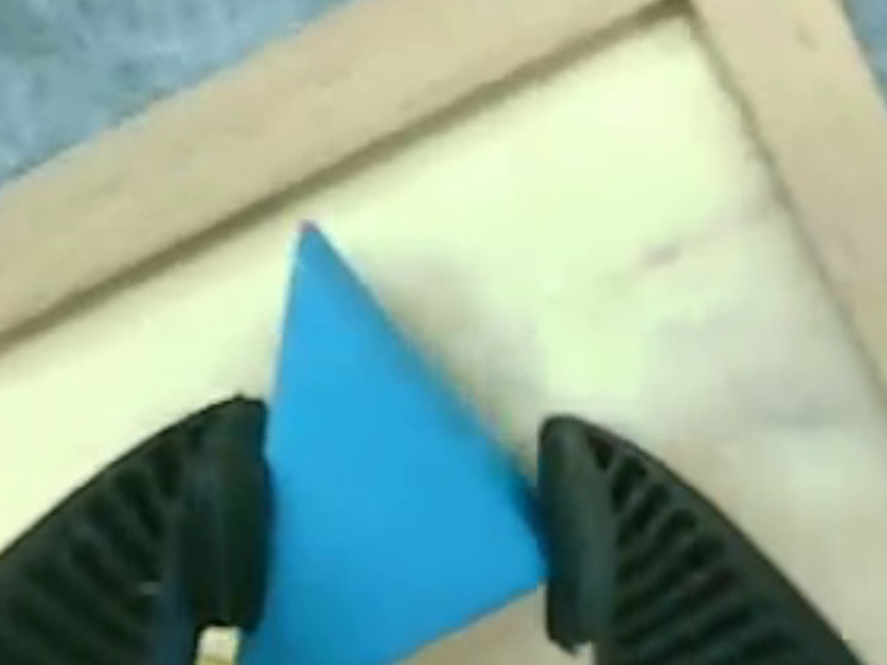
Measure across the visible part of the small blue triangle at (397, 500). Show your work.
Physical size ≈ 2.1 cm
Opposite edges: (271, 484), (533, 519)
Size in pixels = √((533 − 271)² + (519 − 484)²) = 264 px
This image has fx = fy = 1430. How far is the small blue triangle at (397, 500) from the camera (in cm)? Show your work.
Depth = focal length × physical size / size in pixels = 1430 × 2.1 / 264 = 11.4 cm
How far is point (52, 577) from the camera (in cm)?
10.0
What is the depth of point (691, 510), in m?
0.108
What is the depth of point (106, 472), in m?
0.110
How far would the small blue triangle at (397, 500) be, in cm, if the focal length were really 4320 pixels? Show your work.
Depth = focal length × physical size / size in pixels = 4320 × 2.1 / 264 = 34.4 cm
